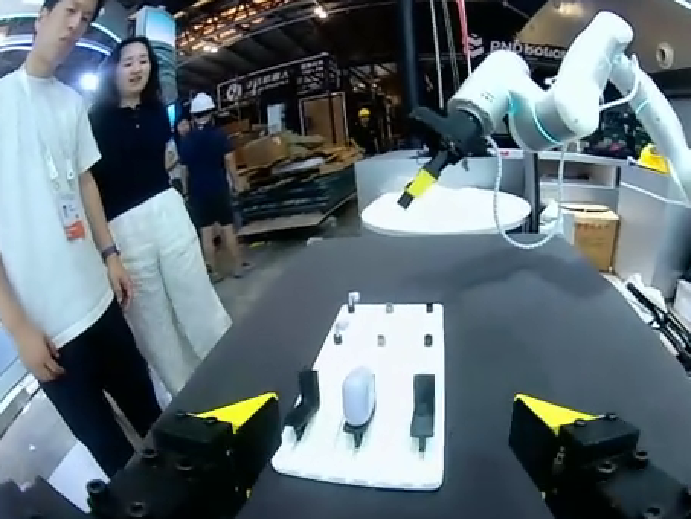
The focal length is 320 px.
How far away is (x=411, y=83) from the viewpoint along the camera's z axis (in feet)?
8.529

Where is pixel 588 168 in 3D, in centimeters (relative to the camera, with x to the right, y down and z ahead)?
(217.4, -89.6, 224.9)

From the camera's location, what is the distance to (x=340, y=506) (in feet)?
0.655

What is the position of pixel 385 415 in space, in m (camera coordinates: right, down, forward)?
(0.035, 0.151, 0.284)

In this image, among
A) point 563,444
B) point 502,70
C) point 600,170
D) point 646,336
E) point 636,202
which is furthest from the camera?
point 600,170

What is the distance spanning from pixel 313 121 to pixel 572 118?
5.408 m

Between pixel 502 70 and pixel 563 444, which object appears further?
pixel 502 70

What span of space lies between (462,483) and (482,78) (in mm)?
576

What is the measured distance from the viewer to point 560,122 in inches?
15.15

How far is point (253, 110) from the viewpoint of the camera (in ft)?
17.460

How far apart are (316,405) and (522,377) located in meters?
0.226

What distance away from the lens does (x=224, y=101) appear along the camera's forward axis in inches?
212.23

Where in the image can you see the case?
(360,397)

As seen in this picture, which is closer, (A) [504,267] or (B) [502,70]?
(B) [502,70]

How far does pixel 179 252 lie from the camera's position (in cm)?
90.1

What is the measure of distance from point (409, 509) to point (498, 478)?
3.04 inches

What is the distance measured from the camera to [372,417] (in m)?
0.284

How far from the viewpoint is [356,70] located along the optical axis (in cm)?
529.6
